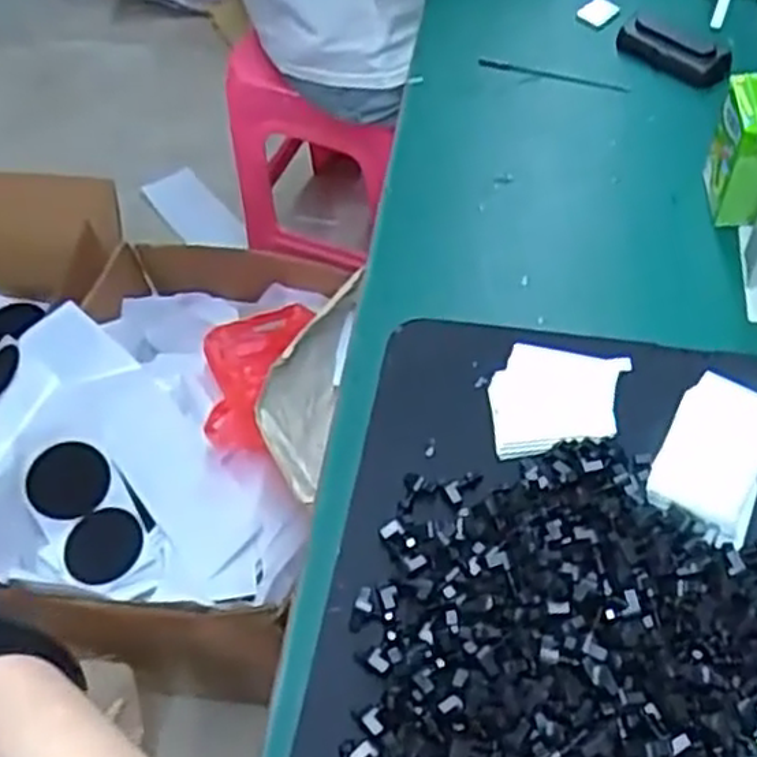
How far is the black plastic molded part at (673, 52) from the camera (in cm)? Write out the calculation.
Endpoints: (617, 32), (729, 74)
Physical size: about 11.6 cm
Apparent size = sqrt((729 - 617)^2 + (74 - 32)^2) = 120 px
Focal length: about 900 px
Depth = focal length * physical size / apparent size = 900 * 11.6 / 120 = 87.0 cm
